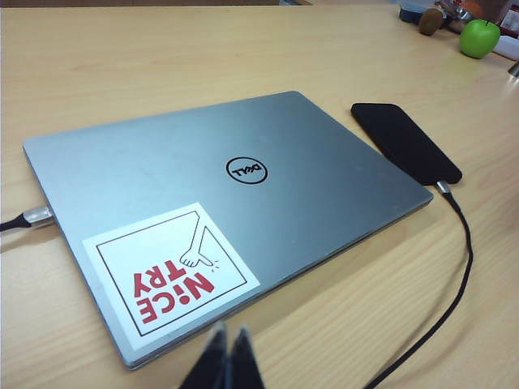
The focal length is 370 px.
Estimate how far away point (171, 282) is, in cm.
24.6
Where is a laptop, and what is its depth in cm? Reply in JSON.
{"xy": [190, 211], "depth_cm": 29.7}
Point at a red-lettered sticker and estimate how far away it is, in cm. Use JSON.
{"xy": [168, 267], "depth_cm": 25.4}
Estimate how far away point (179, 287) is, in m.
0.245
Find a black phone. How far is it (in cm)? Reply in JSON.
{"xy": [402, 142], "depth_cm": 47.1}
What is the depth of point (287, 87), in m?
0.546
